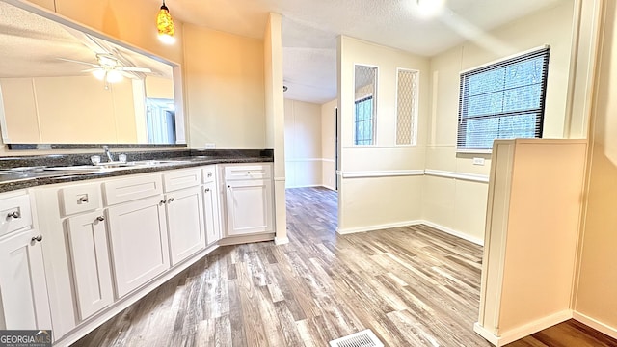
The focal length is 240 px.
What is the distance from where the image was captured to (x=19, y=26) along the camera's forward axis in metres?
1.67

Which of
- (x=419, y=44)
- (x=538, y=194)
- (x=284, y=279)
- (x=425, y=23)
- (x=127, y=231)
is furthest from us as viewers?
(x=419, y=44)

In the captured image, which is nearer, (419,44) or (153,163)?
(153,163)

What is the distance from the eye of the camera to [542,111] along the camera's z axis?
2.26 meters

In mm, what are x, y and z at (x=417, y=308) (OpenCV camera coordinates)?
(781, 966, 1716)

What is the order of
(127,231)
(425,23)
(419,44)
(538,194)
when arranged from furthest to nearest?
(419,44) → (425,23) → (127,231) → (538,194)

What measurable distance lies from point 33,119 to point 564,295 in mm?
3921

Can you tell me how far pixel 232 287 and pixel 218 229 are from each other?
86cm

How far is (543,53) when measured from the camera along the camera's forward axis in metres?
2.22

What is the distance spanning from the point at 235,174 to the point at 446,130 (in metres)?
2.81

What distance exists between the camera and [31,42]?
1751 millimetres

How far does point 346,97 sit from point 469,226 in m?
2.22

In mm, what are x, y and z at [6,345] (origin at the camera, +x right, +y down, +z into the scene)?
(-1383, 787, 1101)

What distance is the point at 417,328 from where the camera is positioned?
5.01 feet

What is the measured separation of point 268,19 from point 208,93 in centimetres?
115

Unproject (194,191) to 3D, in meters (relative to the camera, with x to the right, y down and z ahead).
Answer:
(-1.12, 0.17, 2.36)

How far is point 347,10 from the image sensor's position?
7.84 feet

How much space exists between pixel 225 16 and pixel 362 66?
1758mm

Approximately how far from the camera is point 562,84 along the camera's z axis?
2107 mm

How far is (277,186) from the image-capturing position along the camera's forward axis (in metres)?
2.85

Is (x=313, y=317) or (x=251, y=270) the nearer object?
(x=313, y=317)

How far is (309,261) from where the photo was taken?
2.46m
